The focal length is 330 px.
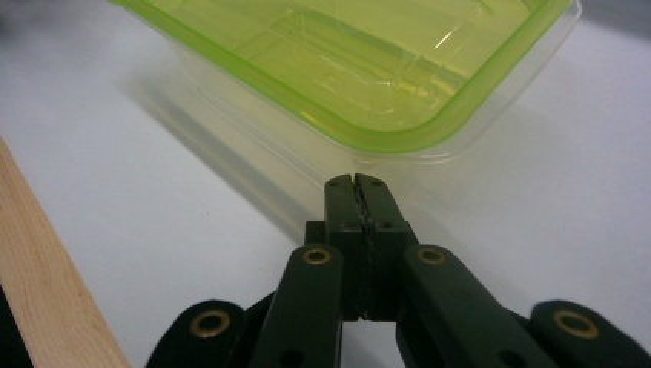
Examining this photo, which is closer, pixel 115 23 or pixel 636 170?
pixel 636 170

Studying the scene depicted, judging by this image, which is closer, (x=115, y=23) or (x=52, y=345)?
(x=52, y=345)

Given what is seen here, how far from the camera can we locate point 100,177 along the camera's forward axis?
14.8cm

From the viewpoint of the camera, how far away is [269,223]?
12.9 cm

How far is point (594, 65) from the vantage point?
0.162 meters

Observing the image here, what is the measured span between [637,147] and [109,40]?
0.278 m

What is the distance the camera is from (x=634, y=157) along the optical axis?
132 millimetres

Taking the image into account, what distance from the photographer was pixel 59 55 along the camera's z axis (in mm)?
198

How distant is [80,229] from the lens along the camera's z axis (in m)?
0.134

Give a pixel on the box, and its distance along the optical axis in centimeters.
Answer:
(361, 62), 17.7 centimeters

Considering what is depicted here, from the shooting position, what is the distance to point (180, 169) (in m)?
0.147

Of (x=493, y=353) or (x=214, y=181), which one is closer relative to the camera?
(x=493, y=353)

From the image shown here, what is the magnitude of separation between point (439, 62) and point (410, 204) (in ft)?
0.289

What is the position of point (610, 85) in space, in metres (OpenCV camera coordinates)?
(0.133, -0.046, 0.154)

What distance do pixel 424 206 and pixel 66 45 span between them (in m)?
0.231

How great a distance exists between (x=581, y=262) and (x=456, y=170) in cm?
5.1

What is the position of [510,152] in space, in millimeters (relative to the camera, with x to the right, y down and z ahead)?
(77, -13, 137)

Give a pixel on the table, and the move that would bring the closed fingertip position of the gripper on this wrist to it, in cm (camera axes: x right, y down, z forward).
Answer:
(46,299), offset (-12.4, 4.2, 2.5)

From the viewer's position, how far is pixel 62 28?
21.4 cm
